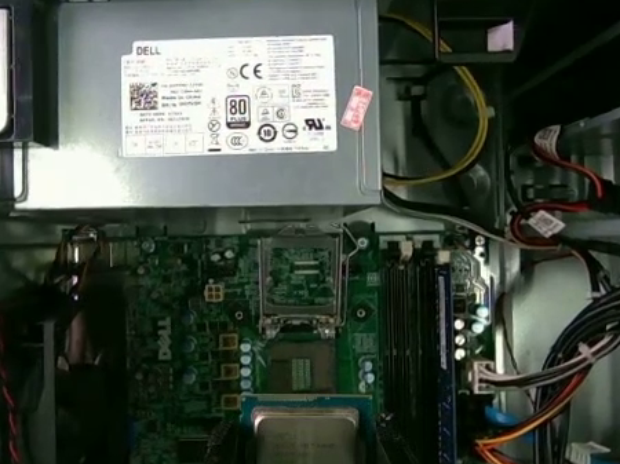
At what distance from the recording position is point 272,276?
1.100 ft

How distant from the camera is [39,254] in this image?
23.0 centimetres

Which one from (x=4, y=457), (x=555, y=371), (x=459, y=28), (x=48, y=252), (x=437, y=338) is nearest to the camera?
(x=4, y=457)

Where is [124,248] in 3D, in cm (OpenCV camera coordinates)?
(-11.5, 1.0, 33.0)

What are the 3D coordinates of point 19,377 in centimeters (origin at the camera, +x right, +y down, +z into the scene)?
(-10.4, 5.3, 18.9)

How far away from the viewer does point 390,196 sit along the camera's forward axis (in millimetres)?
332

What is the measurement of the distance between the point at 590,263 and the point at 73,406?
27.4 cm

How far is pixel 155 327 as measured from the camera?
13.05 inches

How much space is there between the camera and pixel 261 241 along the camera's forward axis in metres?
0.335

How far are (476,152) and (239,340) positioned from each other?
0.174 m

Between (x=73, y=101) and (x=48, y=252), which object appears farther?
(x=48, y=252)

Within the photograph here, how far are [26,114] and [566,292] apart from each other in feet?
1.073

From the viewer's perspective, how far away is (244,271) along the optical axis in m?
0.335

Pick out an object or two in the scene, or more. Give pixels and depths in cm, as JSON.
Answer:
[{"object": "grey power supply", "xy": [208, 99], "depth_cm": 19.5}, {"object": "open socket", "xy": [303, 368], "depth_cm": 33.5}]

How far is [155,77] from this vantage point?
0.194m

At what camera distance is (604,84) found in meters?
0.255

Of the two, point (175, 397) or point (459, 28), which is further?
point (175, 397)

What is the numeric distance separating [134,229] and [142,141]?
0.154 meters
